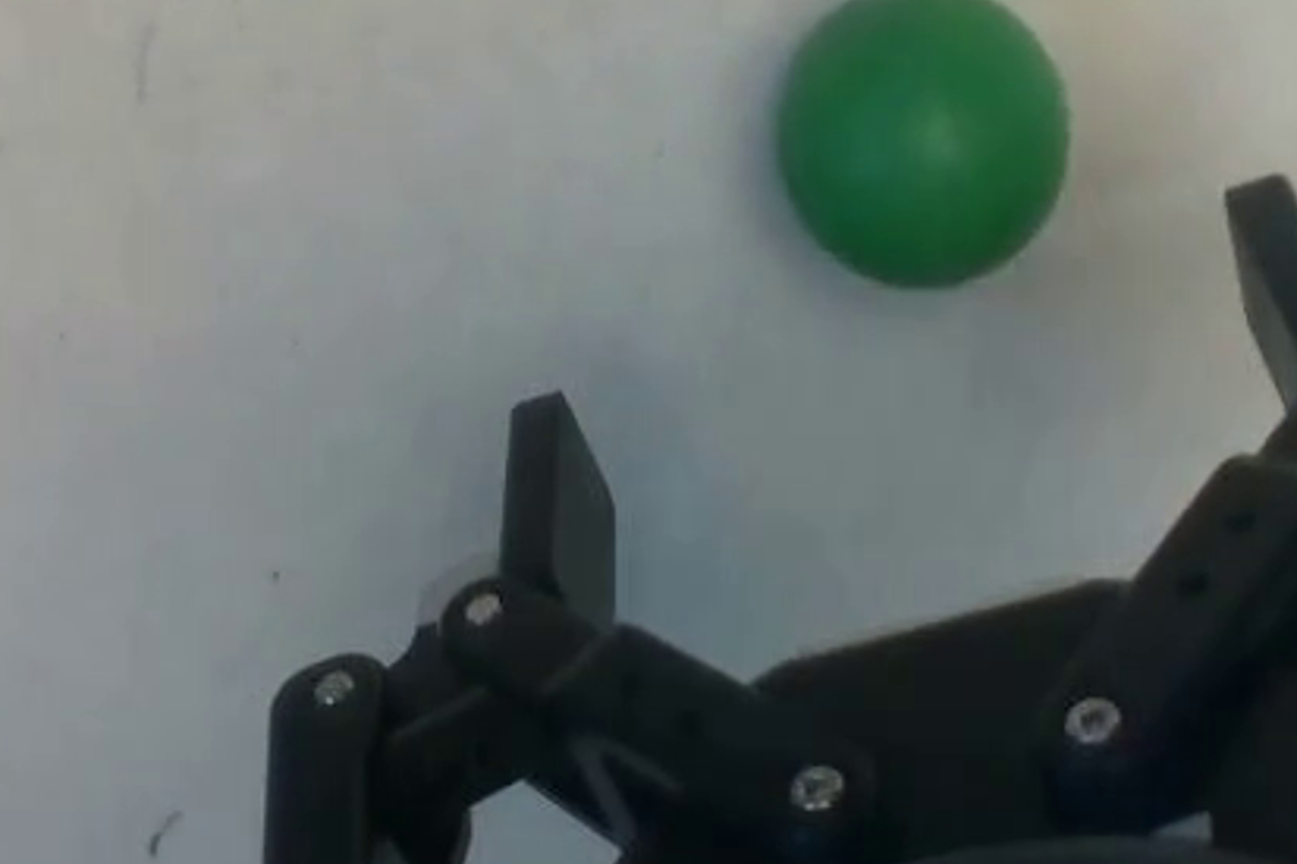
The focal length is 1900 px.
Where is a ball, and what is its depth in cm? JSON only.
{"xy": [924, 105], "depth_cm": 26.8}
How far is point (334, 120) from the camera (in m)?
0.31
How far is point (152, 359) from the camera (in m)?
0.34
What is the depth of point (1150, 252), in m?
0.32
